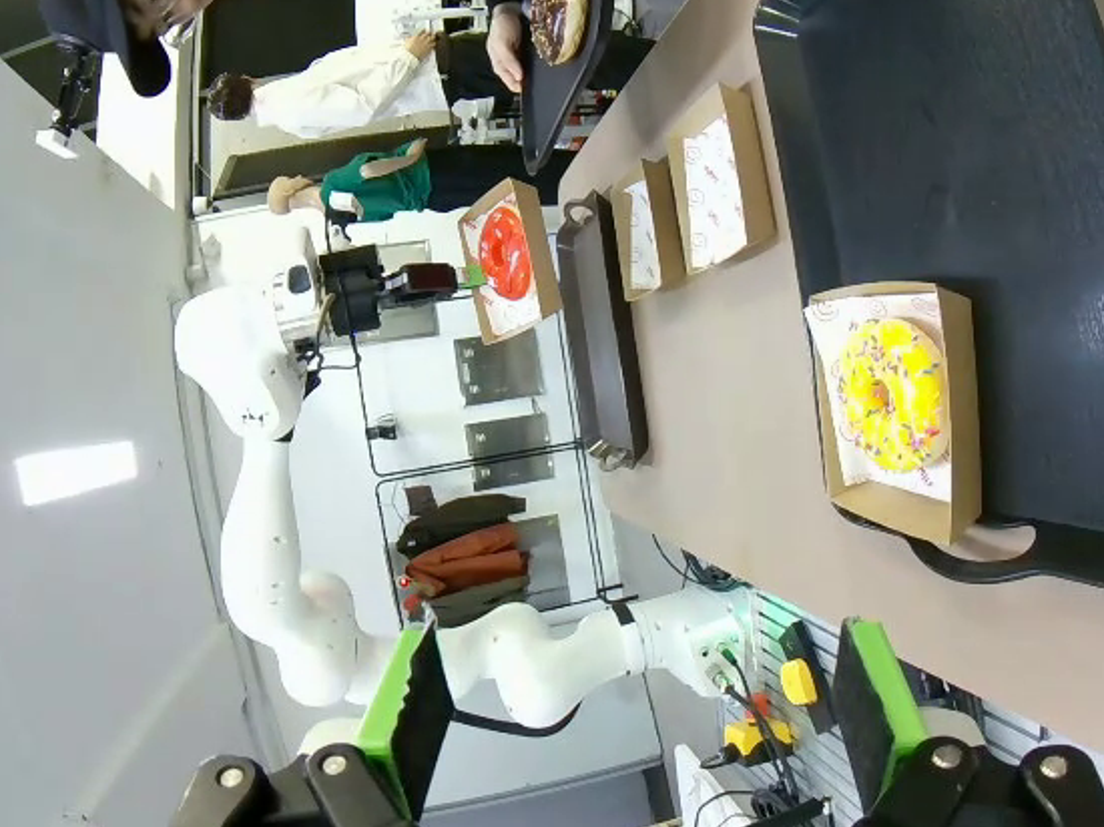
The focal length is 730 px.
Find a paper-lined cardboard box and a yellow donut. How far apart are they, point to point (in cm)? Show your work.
Paper-lined cardboard box: pixel (659, 251), depth ≈ 75.5 cm
Yellow donut: pixel (892, 386), depth ≈ 40.4 cm
Difference across the image ≈ 20.5 cm
Depth difference = 75.5 − 40.4 = 35.1 cm
Total distance = √(difference across the image² + depth difference²) = √(20.5² + 35.1²) = 40.6 cm
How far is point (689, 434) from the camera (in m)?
0.837
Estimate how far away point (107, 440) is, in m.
2.651
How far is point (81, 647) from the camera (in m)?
2.128
